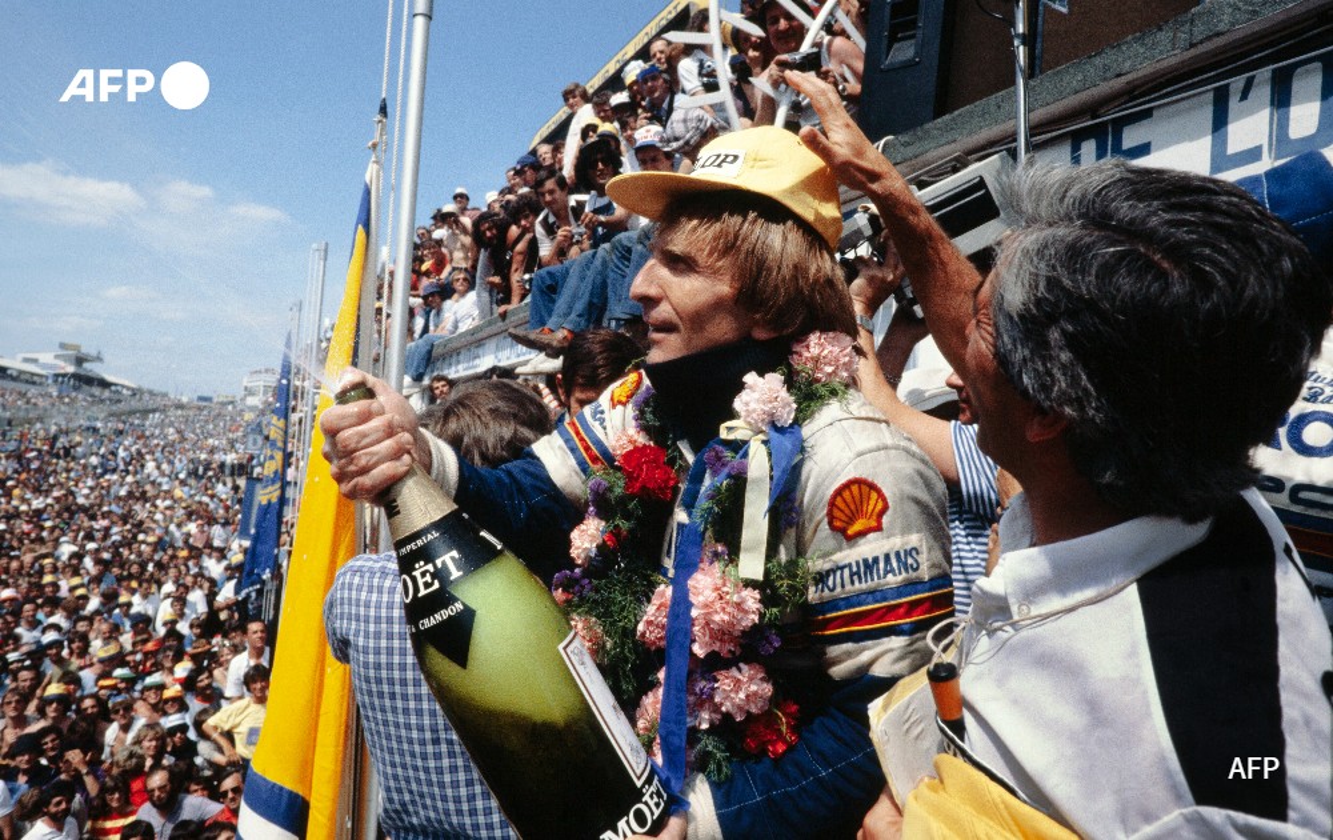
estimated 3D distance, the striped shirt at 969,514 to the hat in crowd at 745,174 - 55.1 cm.
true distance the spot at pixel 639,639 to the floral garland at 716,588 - 14.0 cm.
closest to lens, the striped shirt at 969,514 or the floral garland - The floral garland.
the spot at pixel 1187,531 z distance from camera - 72.7 cm.
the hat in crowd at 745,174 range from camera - 116.7 cm.
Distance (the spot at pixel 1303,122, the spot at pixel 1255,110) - 9.9 cm.
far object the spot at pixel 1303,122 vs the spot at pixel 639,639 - The spot at pixel 1303,122.
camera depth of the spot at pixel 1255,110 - 161.2 cm.
